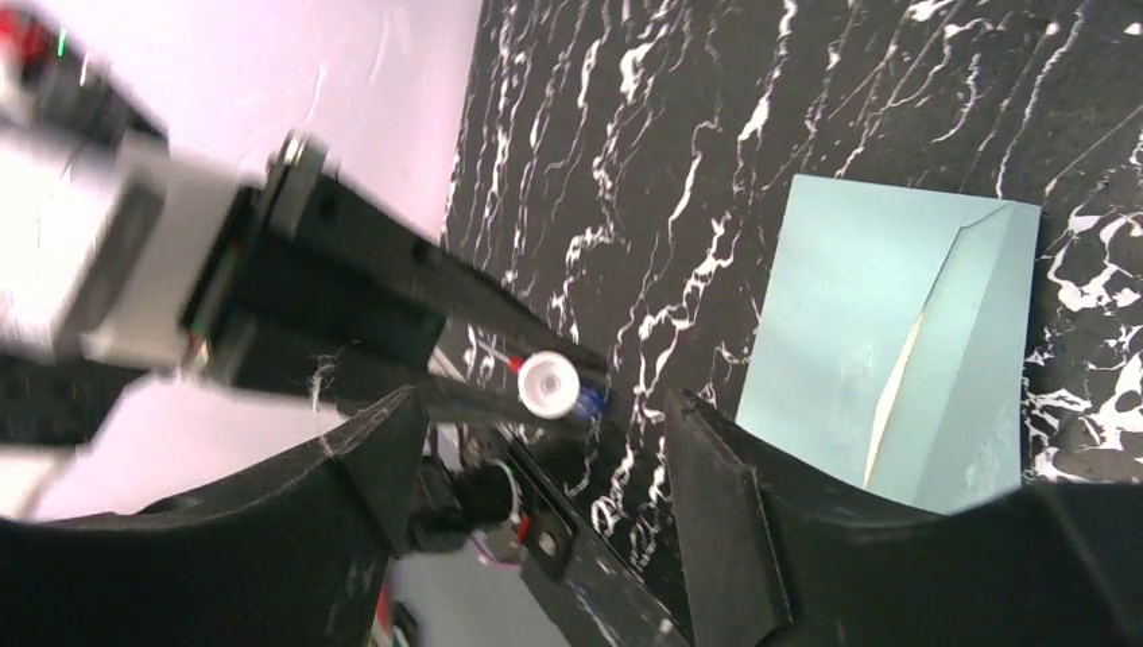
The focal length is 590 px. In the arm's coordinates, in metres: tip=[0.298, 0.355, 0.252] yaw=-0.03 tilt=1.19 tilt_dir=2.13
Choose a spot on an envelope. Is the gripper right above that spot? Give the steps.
Envelope: pixel (887, 363)
Spot straight below the gripper: (925, 364)
Offset right in the image ≈ -0.019 m
Offset up in the image ≈ 0.000 m
Image right, in the arm's axes = (cos(yaw), sin(yaw)) = (cos(-0.03), sin(-0.03)) = (1.000, -0.030)
Image up, in the arm's axes = (-sin(yaw), cos(yaw)) = (0.030, 1.000)
Move = offset right * image right + offset up * image up = -0.019 * (1.000, -0.030) + 0.000 * (0.030, 1.000) = (-0.019, 0.001) m
Goal = tip + move = (0.298, 0.355) + (-0.019, 0.001) = (0.279, 0.356) m
Distance to move = sqrt((-0.019)^2 + 0.001^2) = 0.019 m
Lined up (within 0.02 m)? 0.019 < 0.02, so yes
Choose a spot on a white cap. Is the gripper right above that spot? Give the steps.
White cap: pixel (545, 378)
Spot straight below the gripper: (925, 364)
Offset right in the image ≈ -0.038 m
Offset up in the image ≈ 0.002 m
Image right, in the arm's axes = (cos(yaw), sin(yaw)) = (cos(-0.03), sin(-0.03)) = (1.000, -0.030)
Image up, in the arm's axes = (-sin(yaw), cos(yaw)) = (0.030, 1.000)
Move = offset right * image right + offset up * image up = -0.038 * (1.000, -0.030) + 0.002 * (0.030, 1.000) = (-0.038, 0.003) m
Goal = tip + move = (0.298, 0.355) + (-0.038, 0.003) = (0.260, 0.358) m
Distance to move = sqrt((-0.038)^2 + 0.003^2) = 0.038 m
Lined up (within 0.02 m)? 0.038 >= 0.02, so no
